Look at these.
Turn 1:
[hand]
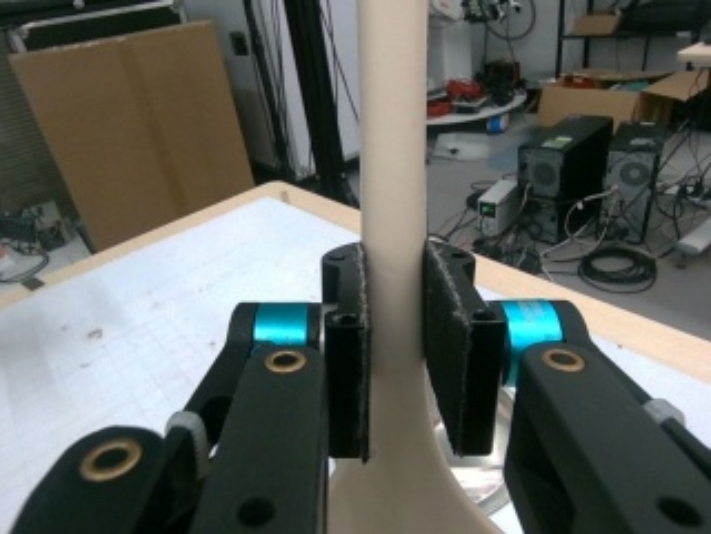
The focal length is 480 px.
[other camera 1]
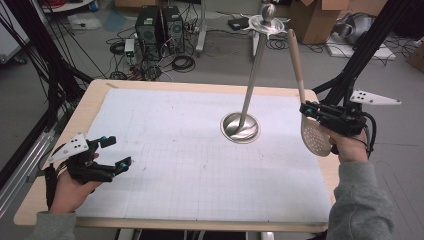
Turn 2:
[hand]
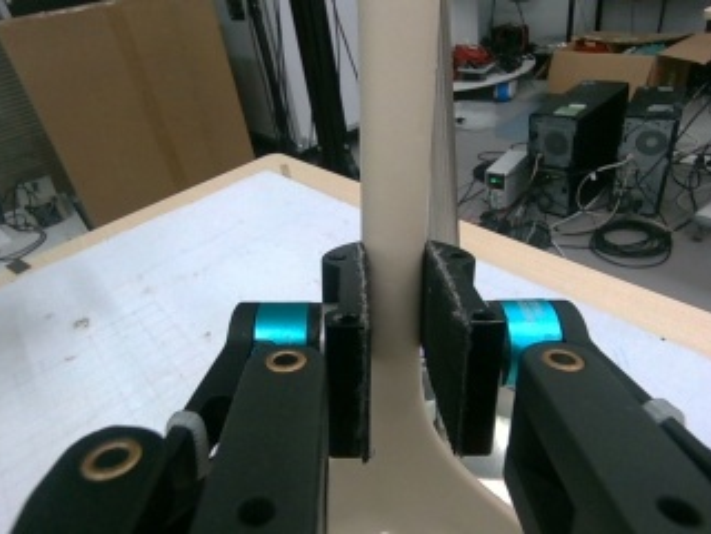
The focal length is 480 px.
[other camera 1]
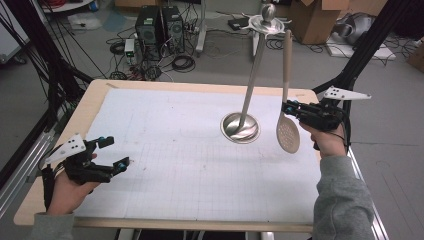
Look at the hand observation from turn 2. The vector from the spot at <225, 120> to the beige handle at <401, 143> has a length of 2.15m.
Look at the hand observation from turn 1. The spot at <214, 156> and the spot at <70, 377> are 1.79m apart.
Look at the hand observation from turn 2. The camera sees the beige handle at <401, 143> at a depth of 0.10m.
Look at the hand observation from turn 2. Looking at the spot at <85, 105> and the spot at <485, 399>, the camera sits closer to the spot at <485, 399>.
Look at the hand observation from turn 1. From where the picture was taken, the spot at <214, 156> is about 2.13m away.
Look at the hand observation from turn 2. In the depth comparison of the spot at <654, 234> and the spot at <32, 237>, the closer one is the spot at <654, 234>.
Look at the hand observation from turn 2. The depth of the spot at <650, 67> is 2.11m.
